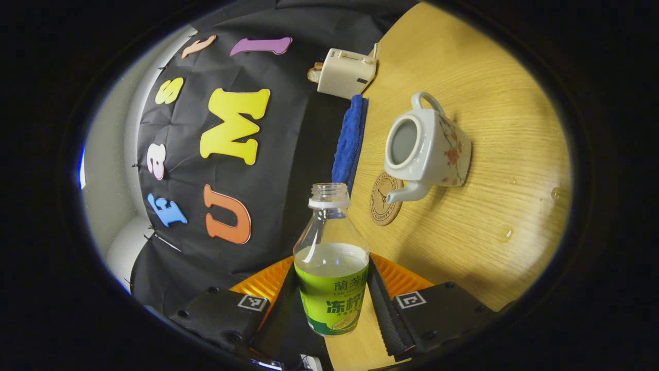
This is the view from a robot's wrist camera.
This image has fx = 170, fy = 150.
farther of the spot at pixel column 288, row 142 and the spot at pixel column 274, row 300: The spot at pixel column 288, row 142.
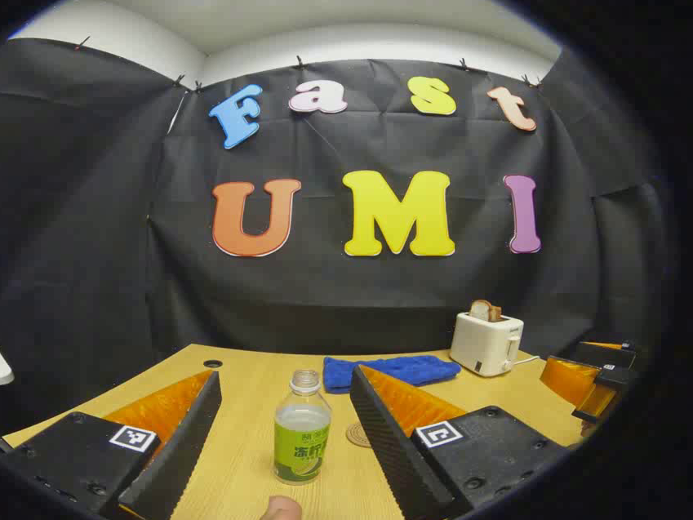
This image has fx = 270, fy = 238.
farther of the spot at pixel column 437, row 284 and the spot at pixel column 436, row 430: The spot at pixel column 437, row 284.
